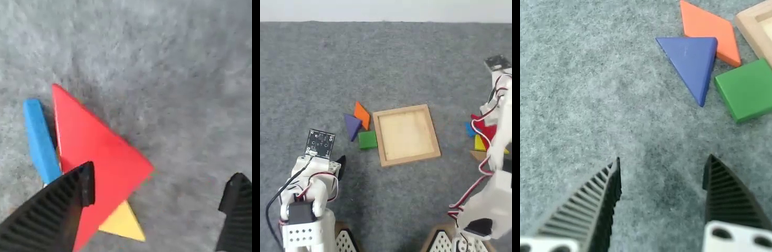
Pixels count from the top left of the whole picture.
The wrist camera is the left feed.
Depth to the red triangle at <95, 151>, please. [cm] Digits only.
15.2
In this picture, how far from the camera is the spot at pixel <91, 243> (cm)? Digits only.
17.8
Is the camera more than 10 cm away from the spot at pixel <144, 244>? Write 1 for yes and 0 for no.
1
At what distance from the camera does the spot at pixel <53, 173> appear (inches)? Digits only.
5.5
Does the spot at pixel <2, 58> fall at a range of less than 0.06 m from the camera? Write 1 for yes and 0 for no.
0
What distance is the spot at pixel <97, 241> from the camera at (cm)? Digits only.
17.8
